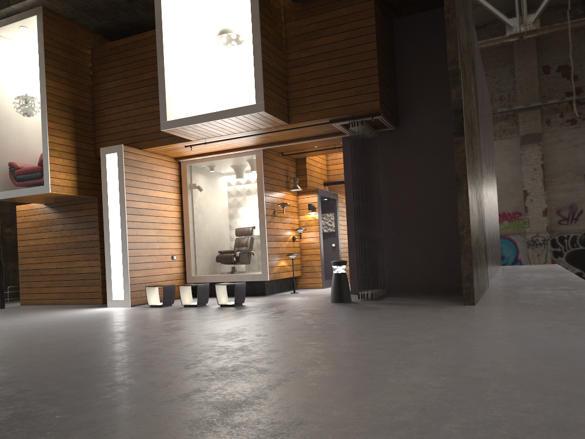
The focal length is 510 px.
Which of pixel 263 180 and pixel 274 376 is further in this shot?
pixel 263 180

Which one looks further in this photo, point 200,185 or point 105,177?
point 200,185

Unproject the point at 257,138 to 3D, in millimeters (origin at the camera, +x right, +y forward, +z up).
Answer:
(-668, 9627, 2019)

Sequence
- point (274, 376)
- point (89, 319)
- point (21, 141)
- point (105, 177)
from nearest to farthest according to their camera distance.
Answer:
point (274, 376) < point (89, 319) < point (105, 177) < point (21, 141)

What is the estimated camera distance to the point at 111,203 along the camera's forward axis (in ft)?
31.9

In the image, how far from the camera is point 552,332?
4575 mm

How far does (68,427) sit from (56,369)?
168 centimetres

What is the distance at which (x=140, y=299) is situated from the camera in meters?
9.80

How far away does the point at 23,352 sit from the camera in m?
5.02

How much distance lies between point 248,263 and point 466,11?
6.68 meters

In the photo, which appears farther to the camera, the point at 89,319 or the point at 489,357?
the point at 89,319

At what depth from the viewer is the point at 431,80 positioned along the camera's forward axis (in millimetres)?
9086

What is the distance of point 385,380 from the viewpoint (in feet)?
10.5

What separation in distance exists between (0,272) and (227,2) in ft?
23.9

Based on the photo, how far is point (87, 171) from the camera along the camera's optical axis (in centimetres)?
1029

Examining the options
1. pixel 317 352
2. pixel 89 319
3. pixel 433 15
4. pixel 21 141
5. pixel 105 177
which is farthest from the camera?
pixel 21 141

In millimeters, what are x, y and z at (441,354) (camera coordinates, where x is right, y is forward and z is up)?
(1142, 3882, -842)

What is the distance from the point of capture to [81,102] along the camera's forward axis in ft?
33.6

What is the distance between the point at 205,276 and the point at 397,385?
8229 millimetres

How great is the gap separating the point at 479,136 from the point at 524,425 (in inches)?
330

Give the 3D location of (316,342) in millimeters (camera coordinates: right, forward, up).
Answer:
(221, 4721, -907)

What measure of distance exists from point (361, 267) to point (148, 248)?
14.3ft

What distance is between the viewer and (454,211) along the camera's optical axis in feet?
29.3
